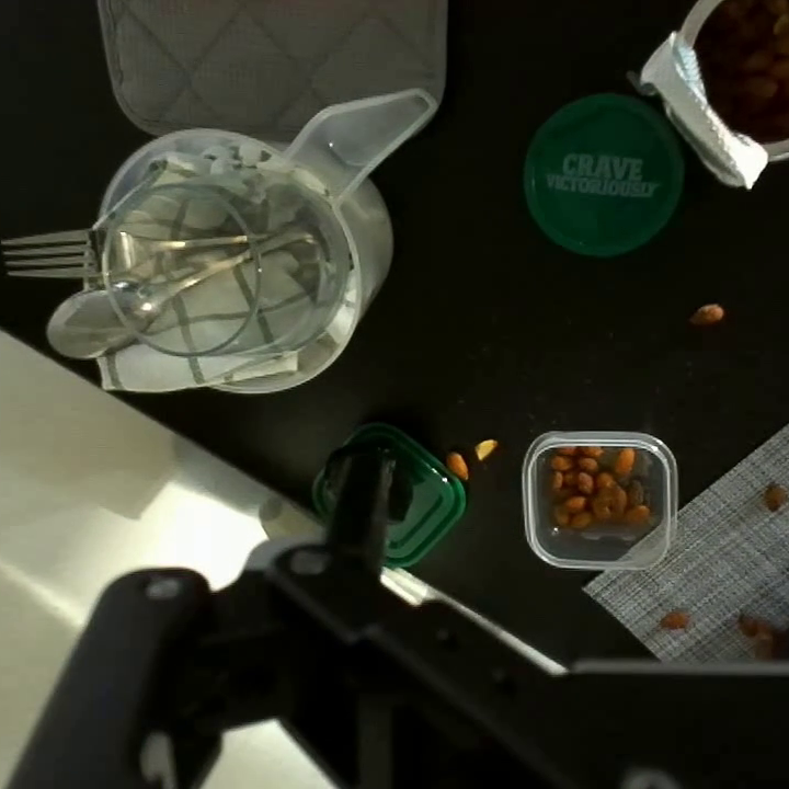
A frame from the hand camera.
The green lid at pixel (602, 176) has a width of 3.4in.
From the lens, the green lid at pixel (602, 176) is about 17.7in away.
